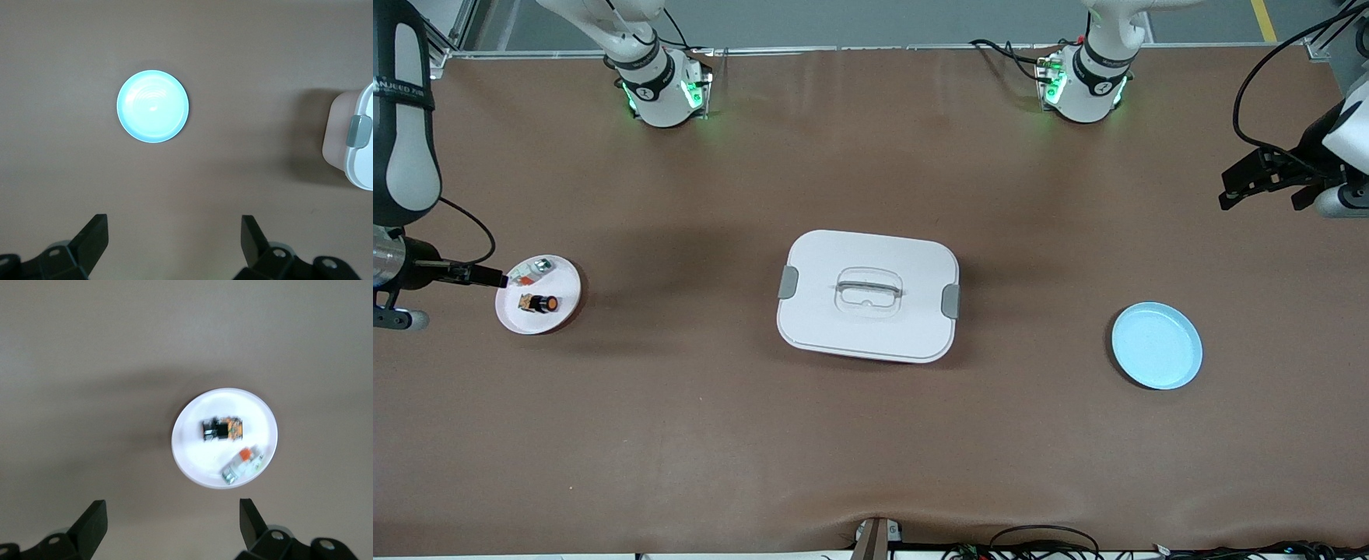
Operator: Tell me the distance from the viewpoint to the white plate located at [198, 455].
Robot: Roughly 0.415 meters
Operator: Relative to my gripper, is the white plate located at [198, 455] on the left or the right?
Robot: Right
